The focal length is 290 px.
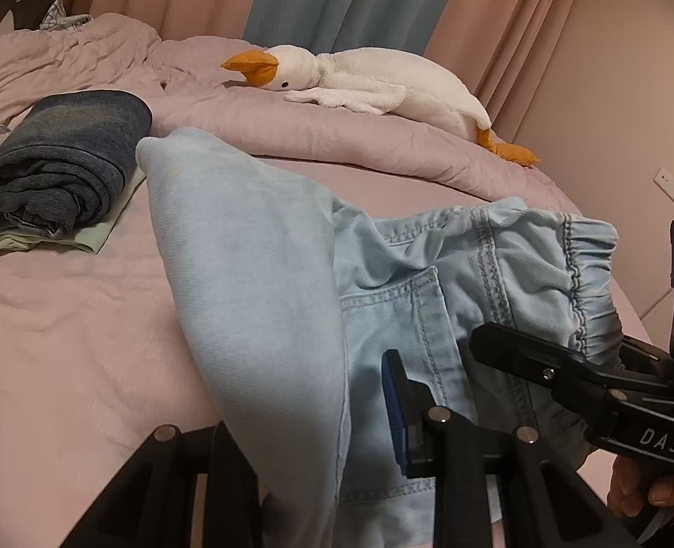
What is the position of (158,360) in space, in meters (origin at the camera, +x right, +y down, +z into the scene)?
(-0.127, 0.060, 0.172)

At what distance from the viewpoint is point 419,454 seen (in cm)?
6.4

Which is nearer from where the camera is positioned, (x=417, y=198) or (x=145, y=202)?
(x=145, y=202)

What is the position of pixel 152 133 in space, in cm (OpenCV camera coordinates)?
(-26.7, -20.3, 32.1)

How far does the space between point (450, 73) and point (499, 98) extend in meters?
0.777

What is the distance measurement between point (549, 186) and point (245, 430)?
0.913m

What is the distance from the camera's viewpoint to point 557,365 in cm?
9.3

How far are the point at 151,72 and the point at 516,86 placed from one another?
4.941 feet

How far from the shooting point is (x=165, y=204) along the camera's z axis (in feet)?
0.236

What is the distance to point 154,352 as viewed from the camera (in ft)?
0.572

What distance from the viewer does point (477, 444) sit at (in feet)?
0.196

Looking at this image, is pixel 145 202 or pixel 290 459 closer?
pixel 290 459

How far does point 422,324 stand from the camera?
0.134 m

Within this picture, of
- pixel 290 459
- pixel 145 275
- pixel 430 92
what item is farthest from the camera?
pixel 430 92

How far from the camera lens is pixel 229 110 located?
35.7cm

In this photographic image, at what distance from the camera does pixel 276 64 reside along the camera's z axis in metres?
0.464

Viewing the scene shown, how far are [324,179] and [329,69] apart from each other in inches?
14.76

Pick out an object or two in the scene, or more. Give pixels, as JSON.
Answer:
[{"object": "pink bed", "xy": [65, 345]}]
